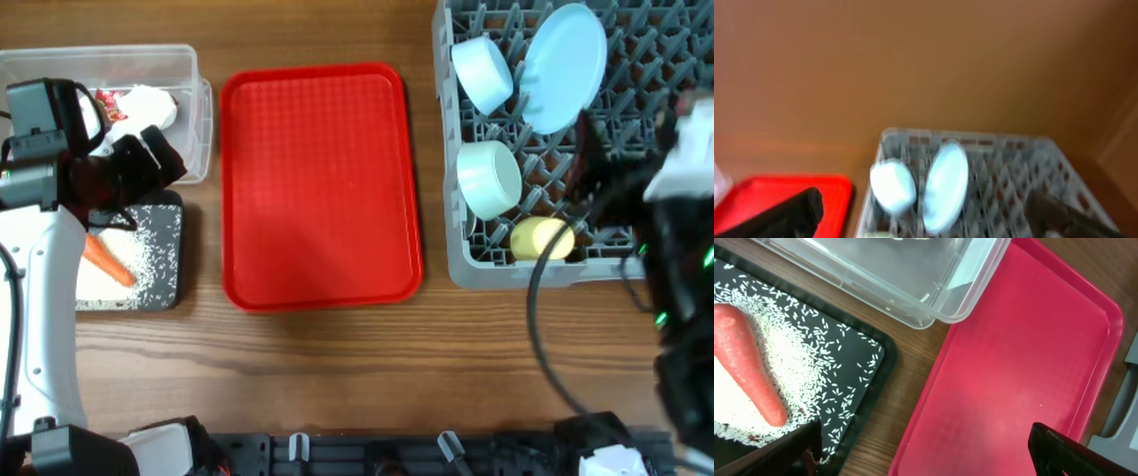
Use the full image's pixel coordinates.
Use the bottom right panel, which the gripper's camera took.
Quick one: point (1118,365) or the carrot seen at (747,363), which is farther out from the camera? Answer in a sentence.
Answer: Point (1118,365) lies farther out.
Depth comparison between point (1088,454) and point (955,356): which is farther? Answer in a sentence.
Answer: Point (955,356) is more distant.
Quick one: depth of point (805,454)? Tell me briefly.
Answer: 8.3 cm.
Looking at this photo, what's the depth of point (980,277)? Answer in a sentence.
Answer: It's about 18.8 cm away.
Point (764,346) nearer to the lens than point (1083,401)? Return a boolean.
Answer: True
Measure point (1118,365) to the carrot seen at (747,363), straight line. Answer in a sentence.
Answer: That's roughly 56.6 cm.
